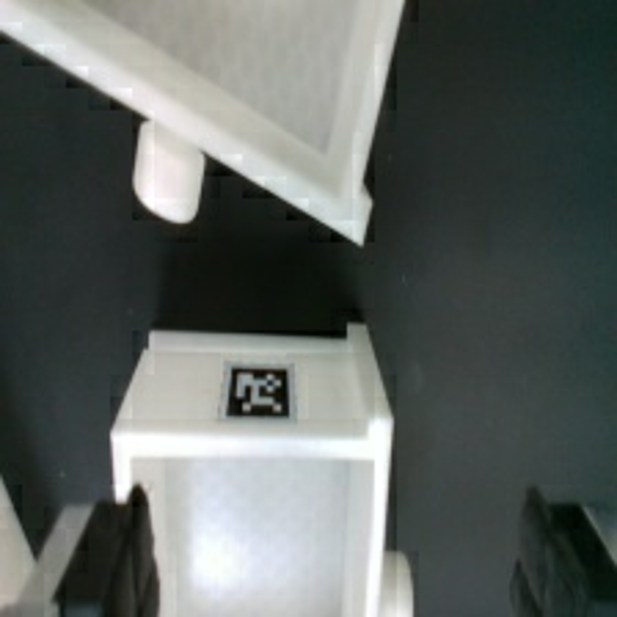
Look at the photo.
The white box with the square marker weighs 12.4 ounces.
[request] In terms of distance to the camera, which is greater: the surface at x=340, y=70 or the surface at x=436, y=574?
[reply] the surface at x=436, y=574
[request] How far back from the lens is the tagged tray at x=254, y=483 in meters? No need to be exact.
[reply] 0.18 meters
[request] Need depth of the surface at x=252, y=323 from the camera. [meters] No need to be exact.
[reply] 0.17 meters
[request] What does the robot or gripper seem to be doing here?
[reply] It seems to be approaching or lining up with a white box-like object that has a square marker on it.
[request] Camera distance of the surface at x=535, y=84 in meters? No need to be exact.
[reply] 0.16 meters
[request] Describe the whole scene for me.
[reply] Two white box-like objects with recessed faces sit against a dark surface, one at the top and one at the bottom. The lower one carries a black and white square marker, and each has a rounded white piece sticking out from its side. Dark gripper fingers show at the lower left and right edges.
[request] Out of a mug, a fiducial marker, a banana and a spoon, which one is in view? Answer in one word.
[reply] Marker
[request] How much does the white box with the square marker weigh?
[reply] The white box with the square marker weighs 12.4 ounces.
